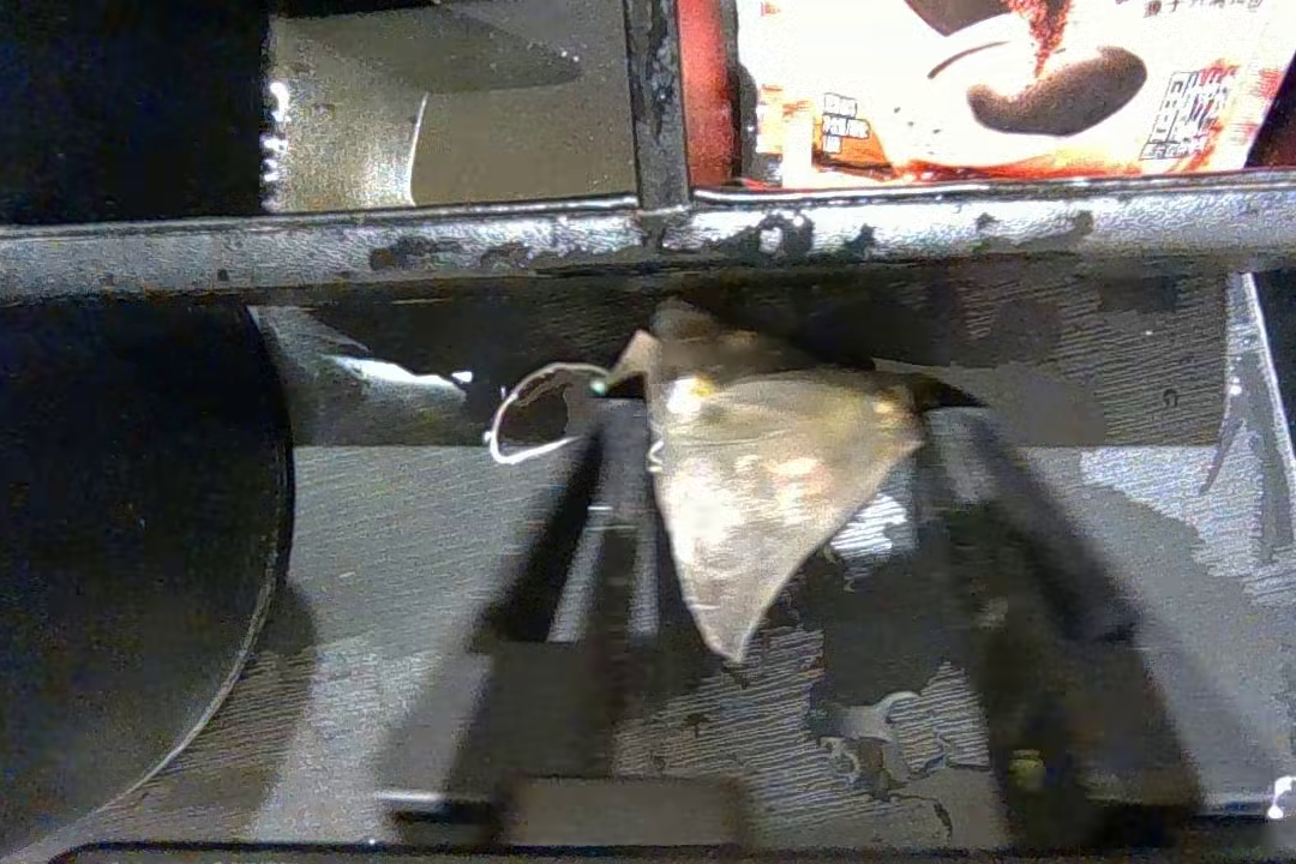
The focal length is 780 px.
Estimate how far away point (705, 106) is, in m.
0.086
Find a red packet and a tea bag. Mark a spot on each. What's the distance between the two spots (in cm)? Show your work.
Red packet: at (1007, 83), depth: about 9.8 cm
Tea bag: at (769, 480), depth: about 10.8 cm
Difference across the image: about 5.8 cm
Depth difference = 10.8 - 9.8 = 1.0 cm
Straight-line distance = sqrt(difference across the image^2 + depth difference^2) = sqrt(5.8^2 + 1.0^2) = 5.9 cm
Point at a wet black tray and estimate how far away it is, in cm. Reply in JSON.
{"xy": [1151, 539], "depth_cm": 13.1}
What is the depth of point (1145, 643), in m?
0.132
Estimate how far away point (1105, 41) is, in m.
0.092
